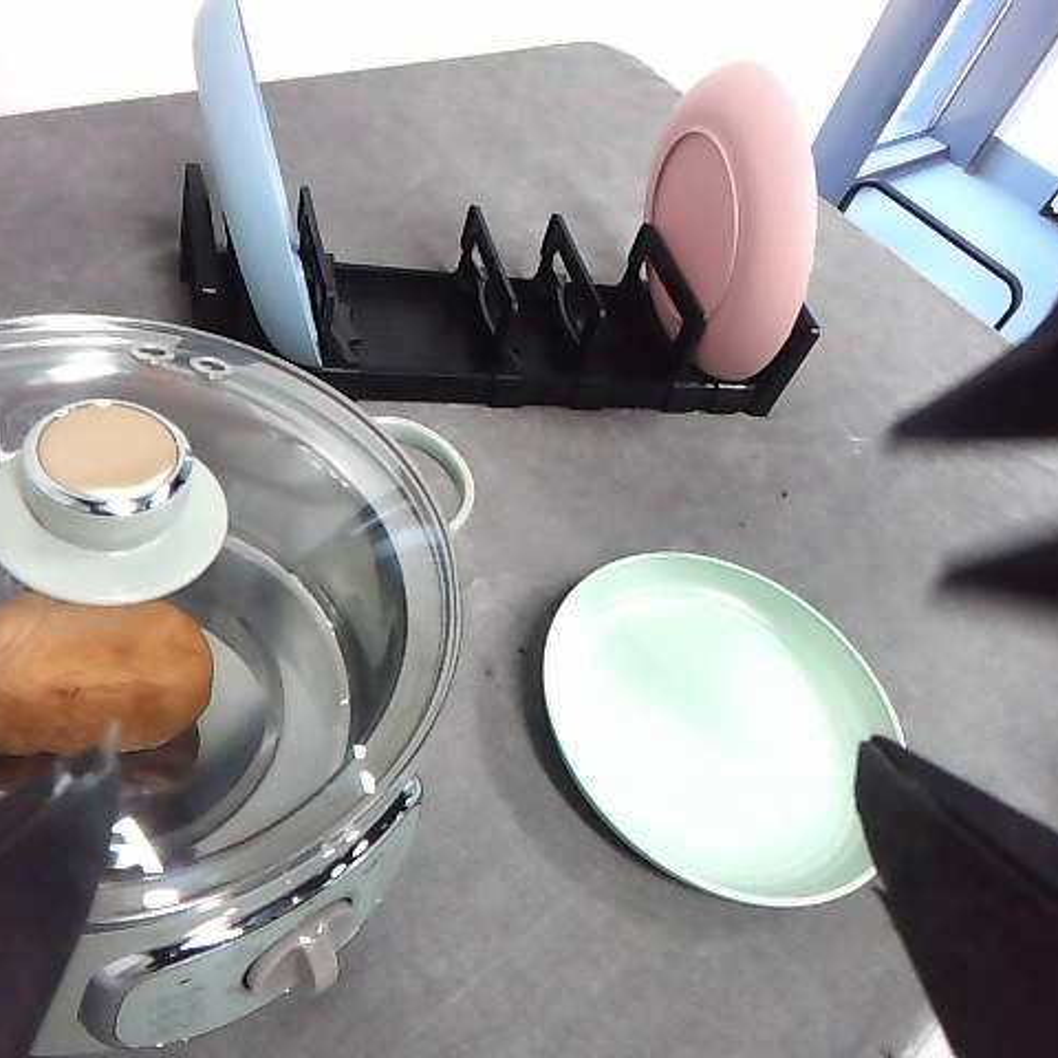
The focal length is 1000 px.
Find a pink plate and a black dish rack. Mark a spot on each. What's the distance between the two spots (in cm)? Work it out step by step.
Pink plate: at (737, 210), depth ≈ 60.7 cm
Black dish rack: at (497, 331), depth ≈ 65.5 cm
Difference in the image plane ≈ 15.9 cm
Depth difference = 65.5 − 60.7 = 4.8 cm
Straight-line distance = √(difference in the image plane² + depth difference²) = √(15.9² + 4.8²) = 16.6 cm
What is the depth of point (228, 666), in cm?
45.4
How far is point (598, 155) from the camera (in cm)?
94.4
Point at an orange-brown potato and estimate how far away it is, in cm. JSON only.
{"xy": [73, 673], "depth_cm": 35.3}
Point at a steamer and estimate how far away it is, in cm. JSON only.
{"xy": [243, 915], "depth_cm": 29.4}
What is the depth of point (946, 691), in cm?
61.1
